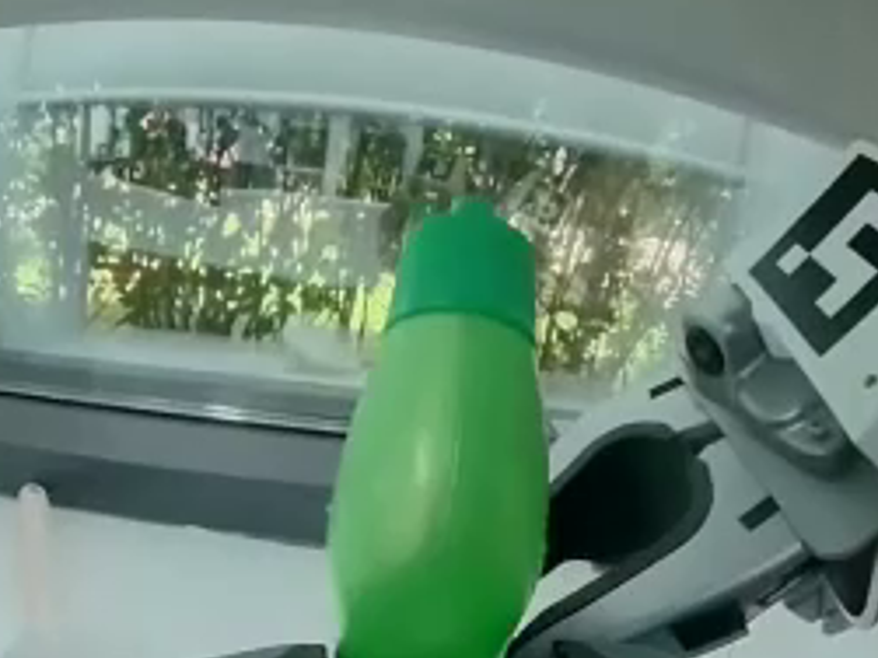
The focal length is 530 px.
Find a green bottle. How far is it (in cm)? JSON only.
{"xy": [439, 488], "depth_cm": 8.5}
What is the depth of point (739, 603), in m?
0.130
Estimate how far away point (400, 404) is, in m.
0.094
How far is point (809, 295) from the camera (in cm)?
11.9
